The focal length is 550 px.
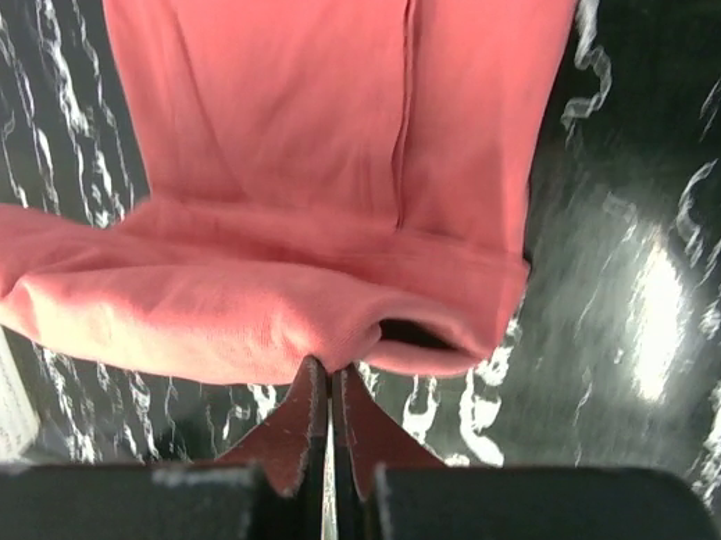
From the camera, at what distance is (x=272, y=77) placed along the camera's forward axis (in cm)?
30.0

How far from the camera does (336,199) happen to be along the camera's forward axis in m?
0.300

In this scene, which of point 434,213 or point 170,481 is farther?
point 434,213

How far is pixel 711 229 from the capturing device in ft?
0.769

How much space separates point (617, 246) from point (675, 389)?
0.250 feet

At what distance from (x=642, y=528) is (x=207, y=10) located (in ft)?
1.098

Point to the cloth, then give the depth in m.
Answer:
(303,125), 0.299 m

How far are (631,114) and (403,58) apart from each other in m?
0.103

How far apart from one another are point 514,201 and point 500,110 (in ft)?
0.136

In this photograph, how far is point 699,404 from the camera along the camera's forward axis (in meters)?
0.259

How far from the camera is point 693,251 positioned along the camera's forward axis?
24.0 centimetres

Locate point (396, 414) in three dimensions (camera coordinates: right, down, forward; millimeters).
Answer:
(23, 94, 352)

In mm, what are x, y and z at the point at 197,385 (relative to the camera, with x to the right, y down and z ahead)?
(-137, 97, 448)

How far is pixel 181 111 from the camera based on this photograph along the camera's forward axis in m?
0.338

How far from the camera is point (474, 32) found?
0.245 metres

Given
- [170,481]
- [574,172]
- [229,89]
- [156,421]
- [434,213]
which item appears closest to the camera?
[170,481]

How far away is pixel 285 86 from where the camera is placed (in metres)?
0.298

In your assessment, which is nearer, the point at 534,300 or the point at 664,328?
the point at 664,328
